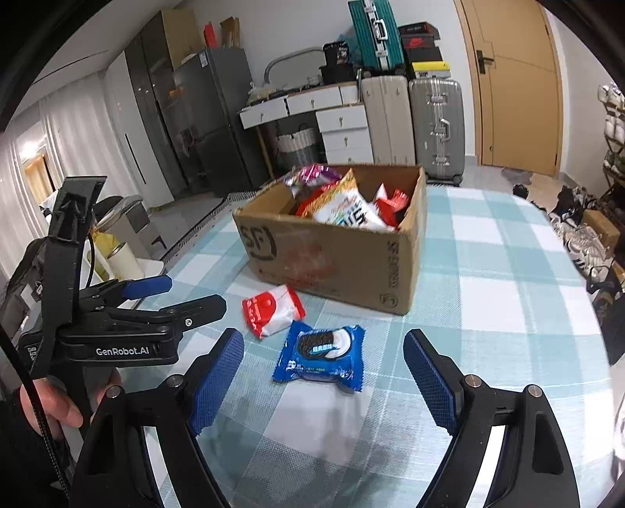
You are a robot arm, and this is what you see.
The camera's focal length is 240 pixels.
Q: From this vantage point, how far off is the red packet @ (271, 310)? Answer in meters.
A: 0.245 meters.
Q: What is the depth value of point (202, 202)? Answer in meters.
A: 2.277 meters.
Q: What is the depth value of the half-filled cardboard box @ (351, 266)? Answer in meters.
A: 0.212 meters.
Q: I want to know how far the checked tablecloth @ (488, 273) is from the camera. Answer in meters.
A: 0.239 meters.
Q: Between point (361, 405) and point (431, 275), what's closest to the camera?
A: Point (361, 405).
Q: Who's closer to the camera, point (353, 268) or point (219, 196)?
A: Point (353, 268).
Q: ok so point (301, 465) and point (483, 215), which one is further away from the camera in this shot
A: Point (483, 215).
